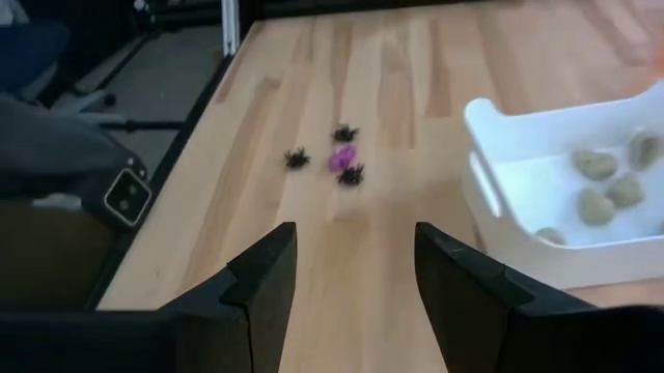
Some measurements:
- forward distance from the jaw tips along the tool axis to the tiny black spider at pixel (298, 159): 25.4 cm
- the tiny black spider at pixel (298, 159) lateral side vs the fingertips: Left
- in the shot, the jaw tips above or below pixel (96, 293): Above
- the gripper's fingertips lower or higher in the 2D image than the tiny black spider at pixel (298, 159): Lower
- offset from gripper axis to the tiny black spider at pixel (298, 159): Left 4.6 cm / down 4.6 cm
